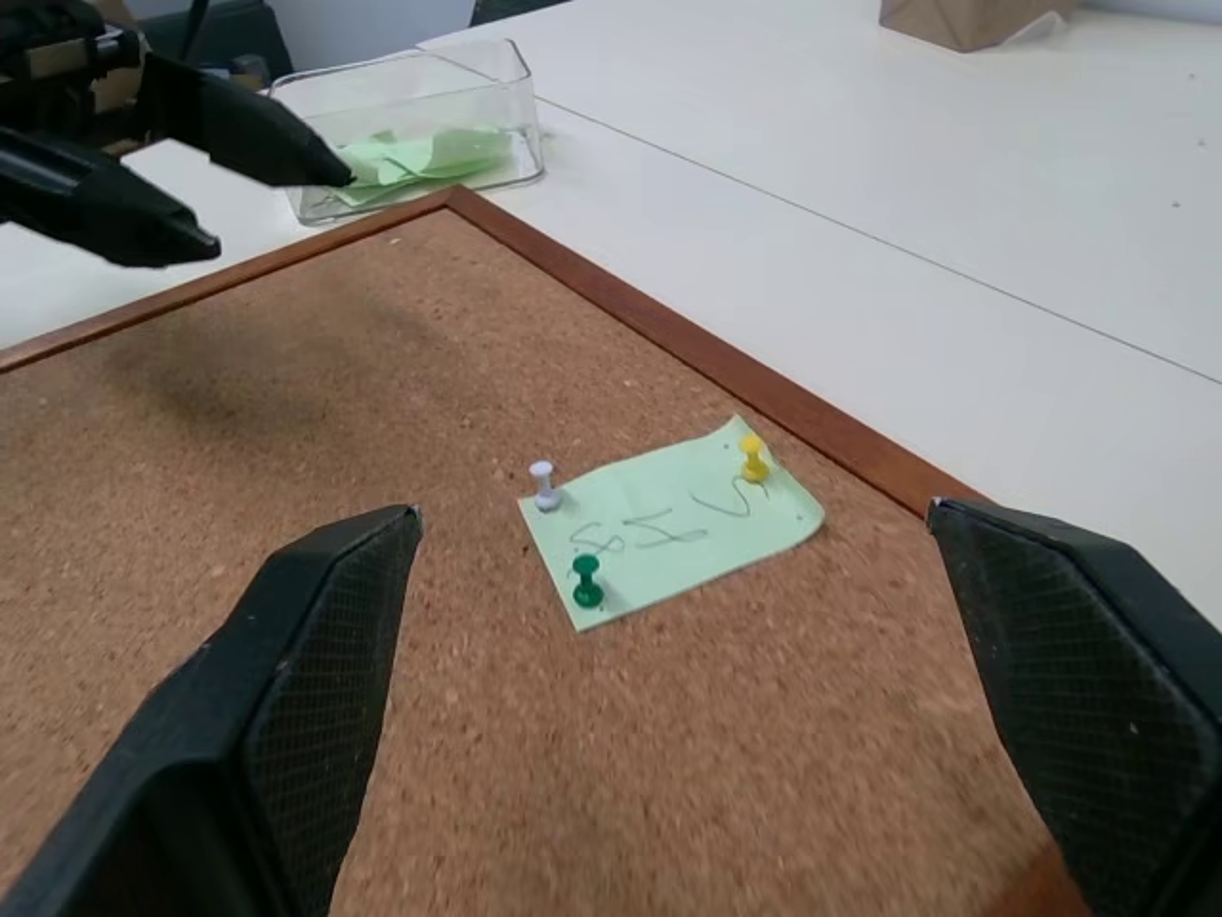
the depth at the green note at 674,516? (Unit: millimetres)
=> 211 mm
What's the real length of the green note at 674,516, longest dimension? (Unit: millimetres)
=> 75 mm
